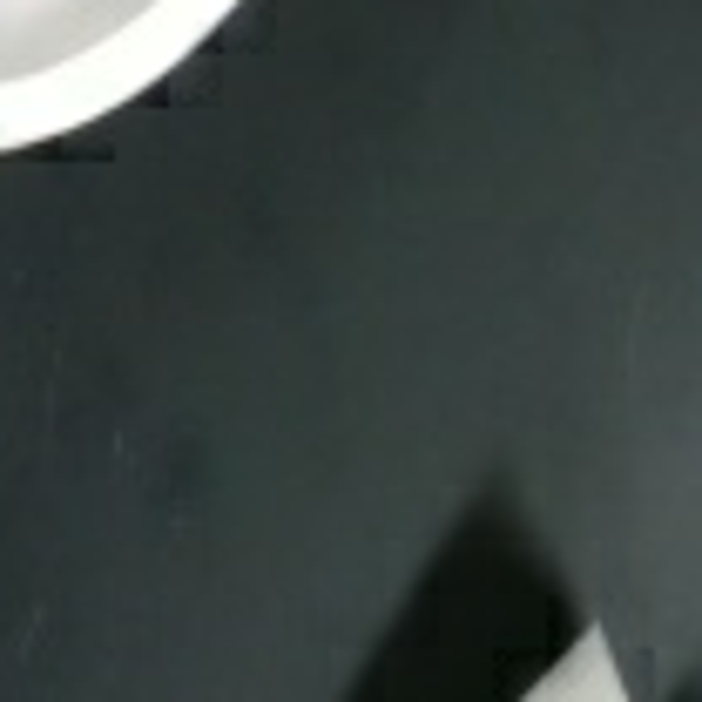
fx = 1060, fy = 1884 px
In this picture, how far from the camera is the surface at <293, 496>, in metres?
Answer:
0.232
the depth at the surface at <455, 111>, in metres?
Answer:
0.230
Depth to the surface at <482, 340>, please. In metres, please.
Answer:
0.235
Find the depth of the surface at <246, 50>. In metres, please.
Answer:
0.223
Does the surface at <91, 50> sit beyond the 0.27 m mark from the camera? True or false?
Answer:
False.
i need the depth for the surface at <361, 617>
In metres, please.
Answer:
0.236
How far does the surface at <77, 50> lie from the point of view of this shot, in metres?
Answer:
0.197
